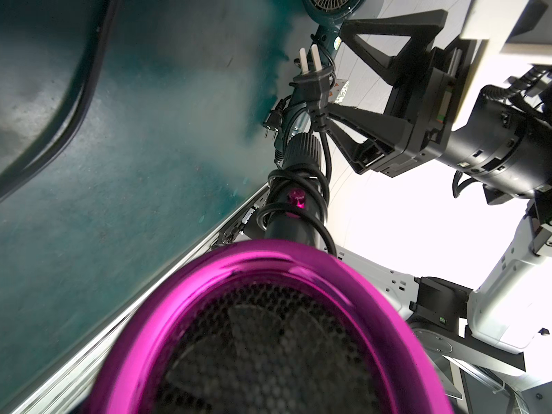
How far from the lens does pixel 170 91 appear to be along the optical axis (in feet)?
0.51

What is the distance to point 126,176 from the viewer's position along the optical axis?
0.16 metres

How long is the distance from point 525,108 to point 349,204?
21.26 inches

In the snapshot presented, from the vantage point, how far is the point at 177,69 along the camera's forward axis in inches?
5.93

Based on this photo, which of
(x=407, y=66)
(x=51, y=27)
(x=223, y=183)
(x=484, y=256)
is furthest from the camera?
(x=484, y=256)

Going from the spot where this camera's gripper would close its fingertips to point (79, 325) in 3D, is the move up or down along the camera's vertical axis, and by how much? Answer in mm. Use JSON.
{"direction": "down", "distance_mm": 49}

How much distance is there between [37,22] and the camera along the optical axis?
0.08m

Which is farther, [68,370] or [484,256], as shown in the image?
[484,256]

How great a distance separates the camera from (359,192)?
700mm

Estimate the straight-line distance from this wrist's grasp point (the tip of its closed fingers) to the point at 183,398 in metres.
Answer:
0.04

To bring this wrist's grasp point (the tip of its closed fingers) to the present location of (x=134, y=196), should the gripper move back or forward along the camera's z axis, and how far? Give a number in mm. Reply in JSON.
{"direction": "forward", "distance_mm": 79}

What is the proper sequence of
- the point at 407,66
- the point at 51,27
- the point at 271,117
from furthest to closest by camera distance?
the point at 271,117, the point at 407,66, the point at 51,27

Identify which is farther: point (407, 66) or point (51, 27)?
point (407, 66)

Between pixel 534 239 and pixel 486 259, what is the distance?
52.6 cm

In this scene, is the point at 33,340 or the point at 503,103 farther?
the point at 503,103

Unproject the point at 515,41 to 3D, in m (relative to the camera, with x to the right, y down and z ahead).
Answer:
(0.125, -0.081, 0.125)

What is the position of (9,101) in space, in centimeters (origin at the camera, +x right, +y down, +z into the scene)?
(-10.7, -3.9, 8.6)

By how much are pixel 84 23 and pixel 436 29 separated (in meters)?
0.24

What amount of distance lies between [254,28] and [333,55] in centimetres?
13.2

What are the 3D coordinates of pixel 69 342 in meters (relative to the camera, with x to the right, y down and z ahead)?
(-0.181, 0.111, 0.196)

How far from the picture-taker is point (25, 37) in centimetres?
8.1

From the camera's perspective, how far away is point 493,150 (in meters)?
0.19

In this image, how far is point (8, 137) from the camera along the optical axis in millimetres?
91

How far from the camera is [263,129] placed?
0.34 meters

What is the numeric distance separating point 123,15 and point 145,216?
0.14 meters

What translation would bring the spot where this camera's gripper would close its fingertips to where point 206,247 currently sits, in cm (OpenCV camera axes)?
(-11.3, 1.5, 28.7)

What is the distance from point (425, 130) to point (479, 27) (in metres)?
0.07
